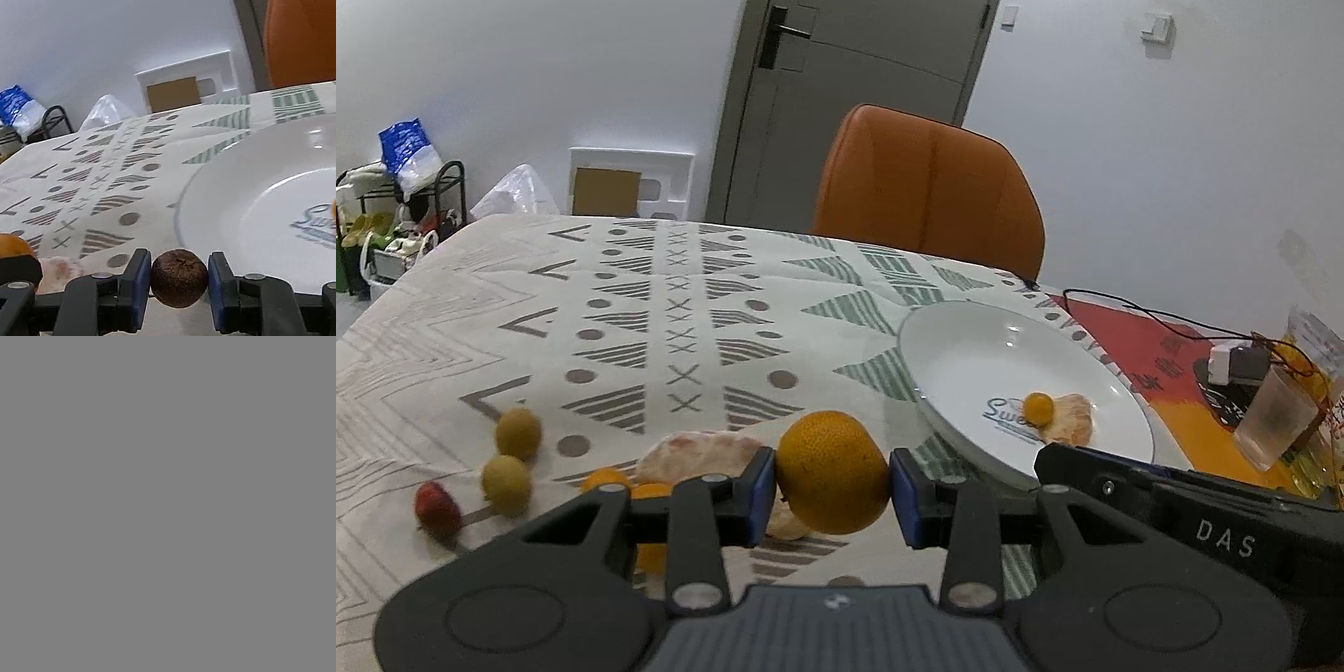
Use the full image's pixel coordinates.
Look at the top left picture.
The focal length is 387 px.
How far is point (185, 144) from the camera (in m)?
0.435
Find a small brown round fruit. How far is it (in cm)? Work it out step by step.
Position in the image: (179, 278)
Opposite edges: (177, 249), (180, 308)
Size in pixels = √((180 − 177)² + (308 − 249)²) = 59 px
True size ≈ 2.0 cm
Distance = focal length × true size ÷ size in pixels = 387 × 2.0 ÷ 59 = 13.1 cm
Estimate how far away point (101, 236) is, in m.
0.323
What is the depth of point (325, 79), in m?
0.660
